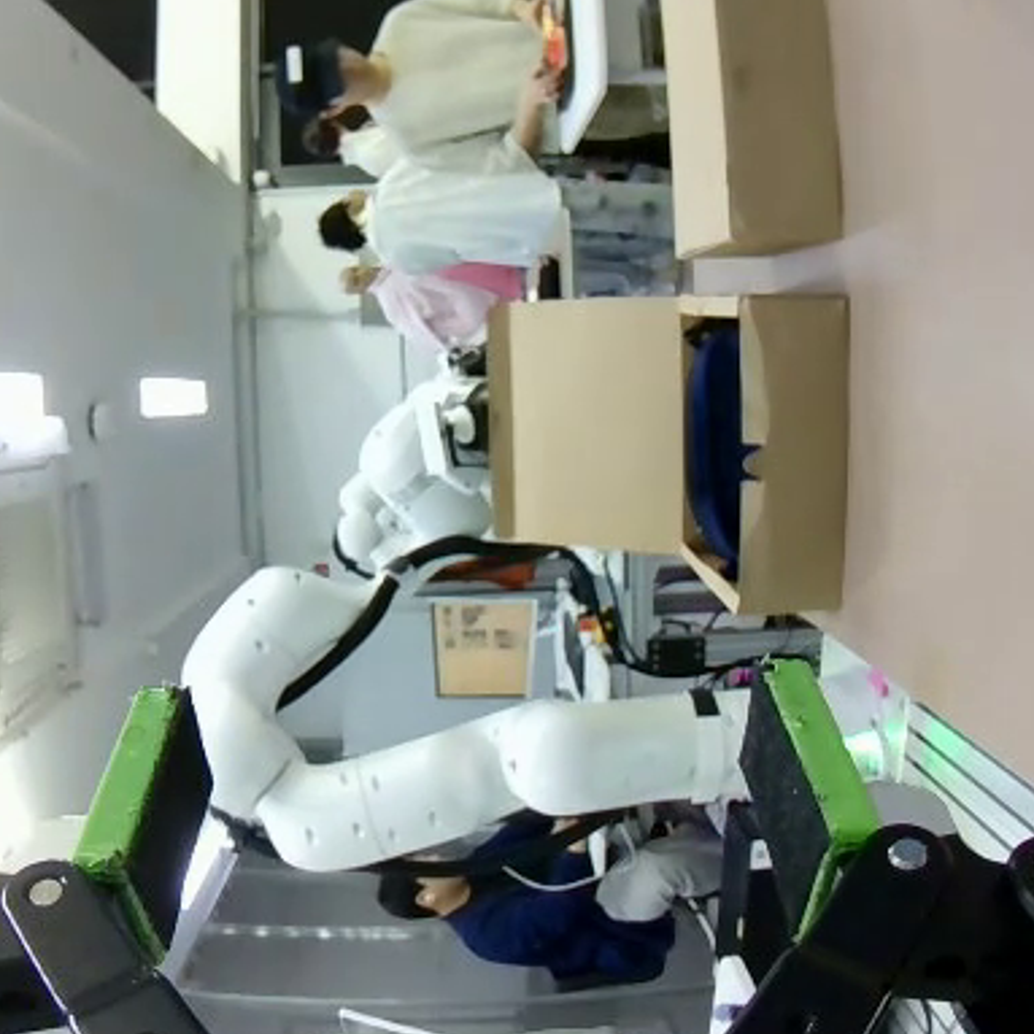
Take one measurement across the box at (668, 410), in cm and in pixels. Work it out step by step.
Actual size ≈ 24.4 cm
Edges: (668, 301), (668, 552)
Apparent size = 552 − 301 = 251 px
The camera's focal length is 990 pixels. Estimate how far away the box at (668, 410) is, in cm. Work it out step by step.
Depth = focal length × actual size / apparent size = 990 × 24.4 / 251 = 96.2 cm
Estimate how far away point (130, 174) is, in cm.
424.4
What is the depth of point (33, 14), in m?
3.178
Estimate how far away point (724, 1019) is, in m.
1.017
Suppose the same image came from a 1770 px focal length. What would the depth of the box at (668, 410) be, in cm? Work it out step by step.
Depth = focal length × actual size / apparent size = 1770 × 24.4 / 251 = 172.1 cm
